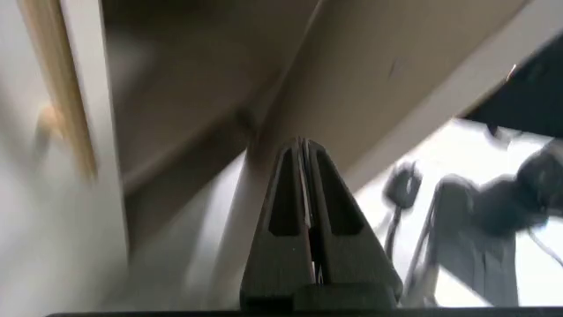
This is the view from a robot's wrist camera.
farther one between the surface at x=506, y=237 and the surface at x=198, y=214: surface at x=198, y=214
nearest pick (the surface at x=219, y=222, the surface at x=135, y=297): surface at x=135, y=297
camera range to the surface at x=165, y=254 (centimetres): 68.2
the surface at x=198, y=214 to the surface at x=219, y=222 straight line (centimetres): 5.9
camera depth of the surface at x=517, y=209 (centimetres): 40.9
